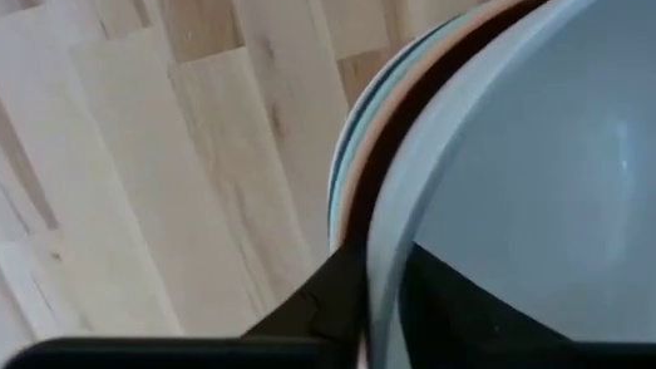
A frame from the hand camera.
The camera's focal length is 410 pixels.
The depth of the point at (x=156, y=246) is 0.246 m.
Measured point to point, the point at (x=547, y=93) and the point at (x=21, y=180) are 0.267 m apart.
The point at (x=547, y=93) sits 0.109 m from the camera.
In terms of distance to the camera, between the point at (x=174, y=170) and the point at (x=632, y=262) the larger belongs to the point at (x=174, y=170).
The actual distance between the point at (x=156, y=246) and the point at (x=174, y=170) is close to 0.049 m.
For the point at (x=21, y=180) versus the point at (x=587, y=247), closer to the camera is the point at (x=587, y=247).
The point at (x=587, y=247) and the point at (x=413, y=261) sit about 0.078 m from each other.
